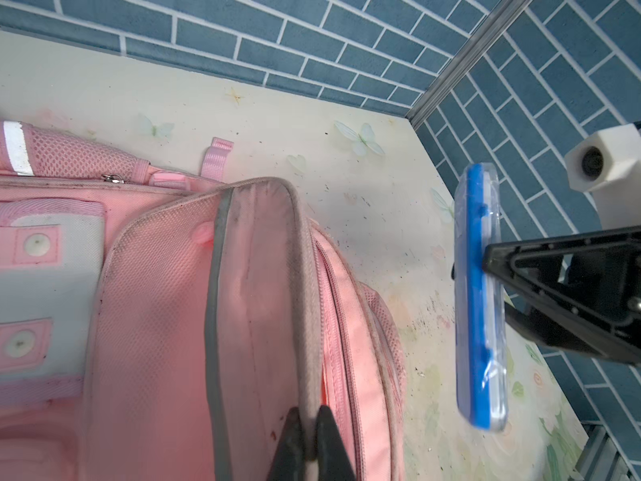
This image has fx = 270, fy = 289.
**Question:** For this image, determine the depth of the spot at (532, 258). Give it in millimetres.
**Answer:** 144 mm

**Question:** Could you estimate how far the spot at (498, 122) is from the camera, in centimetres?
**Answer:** 62.4 cm

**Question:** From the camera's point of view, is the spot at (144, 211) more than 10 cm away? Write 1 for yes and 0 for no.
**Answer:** 1

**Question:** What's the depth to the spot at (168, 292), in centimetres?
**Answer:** 19.7 cm

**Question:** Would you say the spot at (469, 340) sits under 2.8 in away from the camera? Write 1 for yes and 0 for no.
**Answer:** 0

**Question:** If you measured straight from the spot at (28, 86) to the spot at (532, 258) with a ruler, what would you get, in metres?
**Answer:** 0.464 m

